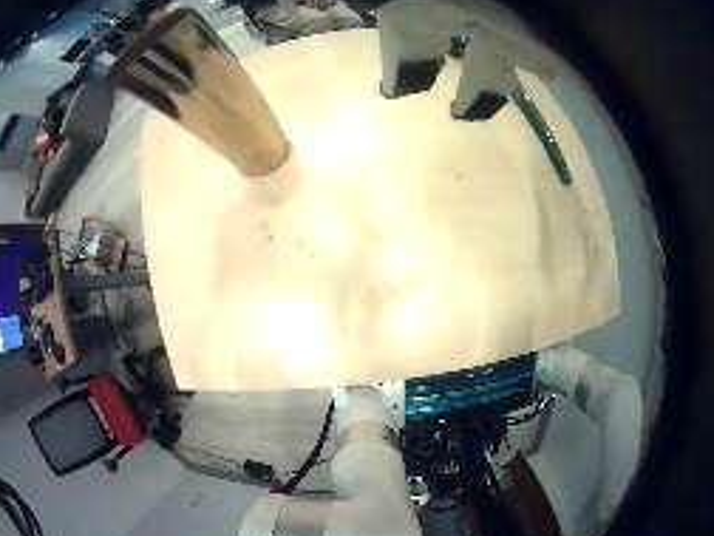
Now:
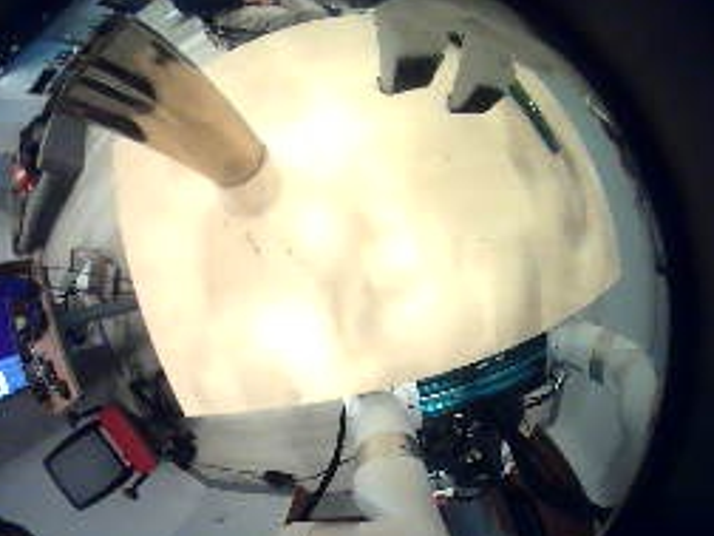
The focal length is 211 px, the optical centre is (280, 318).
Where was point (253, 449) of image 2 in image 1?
[237, 438]
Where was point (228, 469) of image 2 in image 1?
[209, 454]
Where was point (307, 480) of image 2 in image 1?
[285, 474]
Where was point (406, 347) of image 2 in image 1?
[398, 346]
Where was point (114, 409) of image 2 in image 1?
[106, 380]
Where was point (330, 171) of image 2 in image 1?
[347, 174]
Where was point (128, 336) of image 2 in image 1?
[129, 310]
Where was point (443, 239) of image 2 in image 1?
[445, 250]
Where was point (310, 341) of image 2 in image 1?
[308, 330]
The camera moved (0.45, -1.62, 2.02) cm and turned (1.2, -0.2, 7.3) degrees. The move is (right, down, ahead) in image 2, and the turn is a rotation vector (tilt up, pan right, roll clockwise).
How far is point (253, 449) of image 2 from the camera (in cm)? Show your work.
In image 1: (237, 438)
Lens distortion: too large to triangulate
Depth ≈ 135.2 cm
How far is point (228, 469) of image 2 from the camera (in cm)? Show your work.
In image 1: (209, 454)
Lens distortion: too large to triangulate
Depth ≈ 148.0 cm
